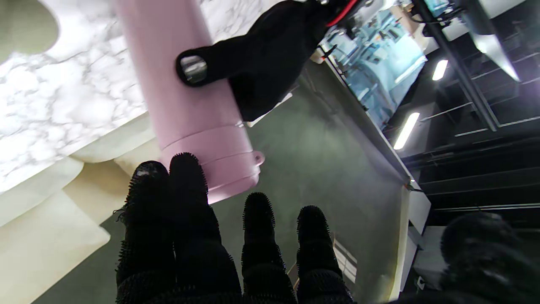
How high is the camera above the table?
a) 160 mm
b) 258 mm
a
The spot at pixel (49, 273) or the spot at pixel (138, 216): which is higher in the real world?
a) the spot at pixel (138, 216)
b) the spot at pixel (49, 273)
a
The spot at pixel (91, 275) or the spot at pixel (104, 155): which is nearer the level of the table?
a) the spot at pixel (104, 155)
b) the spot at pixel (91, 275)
a
